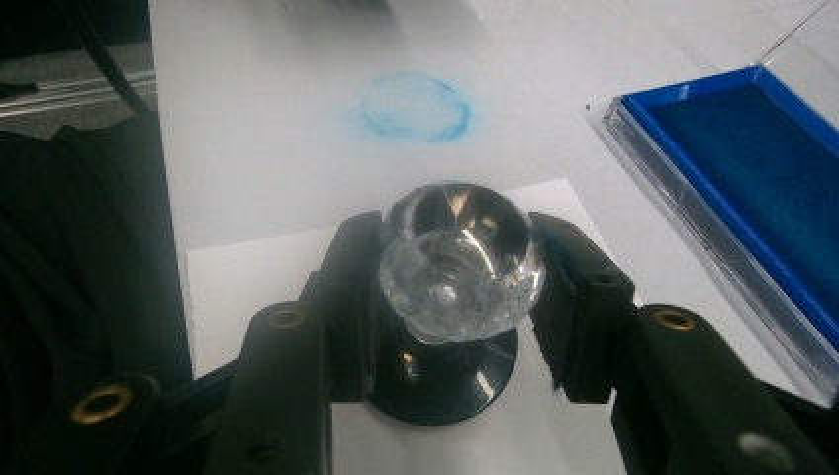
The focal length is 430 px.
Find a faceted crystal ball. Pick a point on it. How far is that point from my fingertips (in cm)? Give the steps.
Where the fingertips would meet: pixel (452, 262), depth: about 11.2 cm
Faceted crystal ball: pixel (462, 270), depth: about 8.2 cm
Ahead = object depth - fingertip depth = 8.2 - 11.2 = -3.0 cm
Right of the fingertips: about -0.1 cm
Down from the fingertips: about 0.0 cm
Distance = sqrt(ahead^2 + right^2 + down^2) = sqrt((-3.0)^2 + (-0.1)^2 + 0.0^2) = 3.0 cm
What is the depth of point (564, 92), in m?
0.211
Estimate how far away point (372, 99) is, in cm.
19.5
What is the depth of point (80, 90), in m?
1.069
